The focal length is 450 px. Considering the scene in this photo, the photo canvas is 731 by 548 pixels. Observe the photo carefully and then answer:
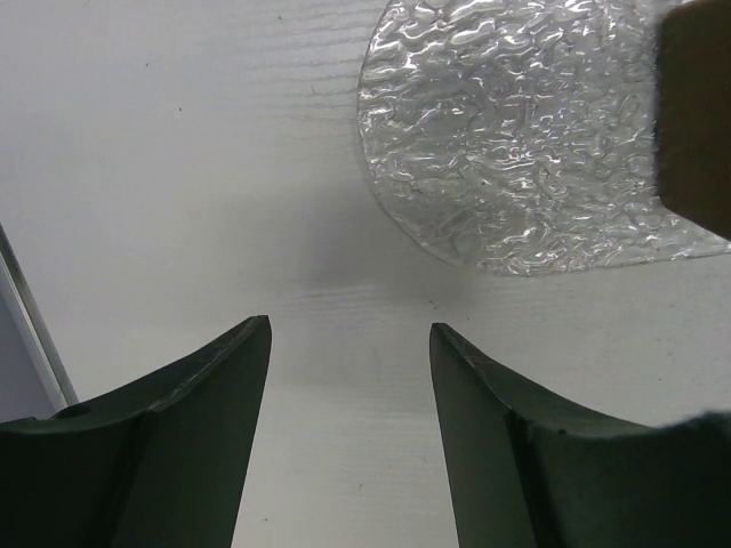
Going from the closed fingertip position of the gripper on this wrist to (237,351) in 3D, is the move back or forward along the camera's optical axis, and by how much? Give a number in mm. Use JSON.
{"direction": "back", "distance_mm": 36}

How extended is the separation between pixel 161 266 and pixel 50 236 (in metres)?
0.052

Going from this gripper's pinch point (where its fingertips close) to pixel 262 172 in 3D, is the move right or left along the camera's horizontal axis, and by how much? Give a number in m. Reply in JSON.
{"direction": "left", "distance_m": 0.033}

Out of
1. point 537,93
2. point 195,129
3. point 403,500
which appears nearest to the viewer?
point 537,93

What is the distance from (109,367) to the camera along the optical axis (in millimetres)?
220

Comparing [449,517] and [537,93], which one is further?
[449,517]

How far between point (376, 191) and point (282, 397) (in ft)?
0.357

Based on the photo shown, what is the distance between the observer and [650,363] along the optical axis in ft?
0.590

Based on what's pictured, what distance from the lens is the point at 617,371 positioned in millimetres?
183

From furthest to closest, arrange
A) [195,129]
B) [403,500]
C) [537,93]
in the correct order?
[403,500] > [195,129] > [537,93]

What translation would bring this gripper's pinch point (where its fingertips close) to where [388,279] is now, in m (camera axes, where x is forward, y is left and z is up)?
(0.031, -0.015, 0.017)

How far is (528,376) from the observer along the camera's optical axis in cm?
19.0

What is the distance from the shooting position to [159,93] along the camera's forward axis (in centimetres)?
16.4

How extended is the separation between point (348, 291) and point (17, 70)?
15.1 cm

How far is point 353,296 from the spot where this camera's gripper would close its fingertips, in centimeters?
3.8

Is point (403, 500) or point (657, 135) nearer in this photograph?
point (657, 135)

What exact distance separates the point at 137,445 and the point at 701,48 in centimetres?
17.4

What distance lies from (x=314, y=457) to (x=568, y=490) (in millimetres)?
191

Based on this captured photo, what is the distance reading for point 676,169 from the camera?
14.6 cm

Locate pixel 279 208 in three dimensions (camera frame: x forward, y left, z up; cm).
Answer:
(17.5, 3.3, 2.8)

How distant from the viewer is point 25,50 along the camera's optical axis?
0.165m

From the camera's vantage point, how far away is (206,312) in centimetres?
19.9

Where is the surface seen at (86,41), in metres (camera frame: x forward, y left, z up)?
(0.160, 0.100, 0.086)

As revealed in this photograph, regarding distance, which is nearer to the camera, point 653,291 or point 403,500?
point 653,291

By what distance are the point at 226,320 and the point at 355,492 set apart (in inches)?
4.45

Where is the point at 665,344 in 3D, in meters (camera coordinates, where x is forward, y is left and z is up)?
(0.175, -0.119, -0.026)

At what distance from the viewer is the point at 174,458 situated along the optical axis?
0.078m
